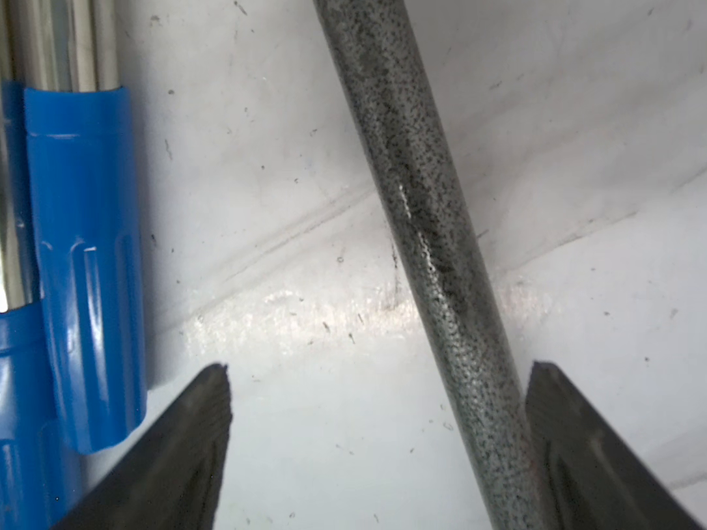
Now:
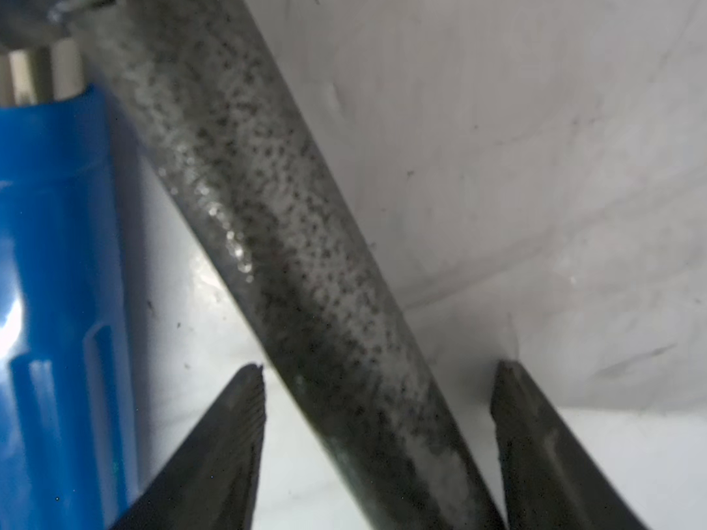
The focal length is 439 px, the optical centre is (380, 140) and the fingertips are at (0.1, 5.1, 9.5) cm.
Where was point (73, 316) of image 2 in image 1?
[109, 223]
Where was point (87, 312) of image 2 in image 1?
[117, 226]
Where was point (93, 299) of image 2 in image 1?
[120, 215]
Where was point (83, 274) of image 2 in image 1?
[115, 197]
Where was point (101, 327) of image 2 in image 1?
[125, 236]
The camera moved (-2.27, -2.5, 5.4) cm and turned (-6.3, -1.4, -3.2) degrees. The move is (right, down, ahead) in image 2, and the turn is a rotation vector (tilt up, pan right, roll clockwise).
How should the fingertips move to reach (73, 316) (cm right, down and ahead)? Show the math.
Same point in image 1: (109, 223)
Lens distortion: small
Without the rotation = (109, 223) rotated by (6.3, 1.4, 3.2) degrees = (124, 159)
Parallax in y = 159 - 316 = -157 px
Pixels from centre = 159 - 140 = 19 px
Depth = (focal length × move down - pixels from centre × move ahead) / parallax = (439 × (-2.5) - 19 × 5.4) / (-157) = (-1097.5 - 102.6) / (-157) = -1200.1 / (-157) = 7.6 cm
Right of the camera ≈ -5.4 cm
Down from the camera ≈ 2.9 cm
Offset = (right, down, depth) - fingertips = (-5.4, 2.9, 7.6) - (0.1, 5.1, 9.5) = (-5.5, -2.2, -1.9) cm
Between the fingers? no
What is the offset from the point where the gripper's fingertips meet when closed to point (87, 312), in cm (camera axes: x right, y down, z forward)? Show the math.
Same point in image 1: (117, 226)
Lens distortion: small
Without the rotation = (117, 226) rotated by (6.3, 1.4, 3.2) degrees = (132, 162)
Parallax in y = 162 - 312 = -150 px
Pixels from centre = 162 - 140 = 22 px
Depth = (focal length × move down - pixels from centre × move ahead) / parallax = (439 × (-2.5) - 22 × 5.4) / (-150) = (-1097.5 - 118.8) / (-150) = -1216.3 / (-150) = 8.1 cm
Right of the camera ≈ -5.4 cm
Down from the camera ≈ 3.0 cm
Offset = (right, down, depth) - fingertips = (-5.4, 3.0, 8.1) - (0.1, 5.1, 9.5) = (-5.5, -2.1, -1.4) cm
Between the fingers? no
